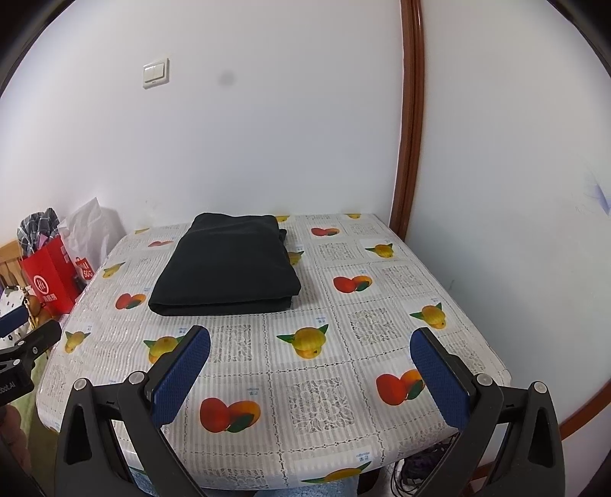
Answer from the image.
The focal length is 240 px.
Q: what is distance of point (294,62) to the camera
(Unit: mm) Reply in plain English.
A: In camera coordinates, point (294,62) has a depth of 502 mm.
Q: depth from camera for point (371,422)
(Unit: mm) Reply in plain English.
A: Seen from the camera, point (371,422) lies at a depth of 256 mm.
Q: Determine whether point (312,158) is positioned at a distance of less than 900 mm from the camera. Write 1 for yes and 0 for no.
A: 1
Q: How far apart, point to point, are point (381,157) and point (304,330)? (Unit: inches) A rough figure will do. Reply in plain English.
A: From point (381,157) to point (304,330) it is 24 in.
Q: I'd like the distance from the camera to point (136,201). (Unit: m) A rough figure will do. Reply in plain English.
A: Point (136,201) sits 0.64 m from the camera.
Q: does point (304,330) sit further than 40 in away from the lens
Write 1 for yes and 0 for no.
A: 0
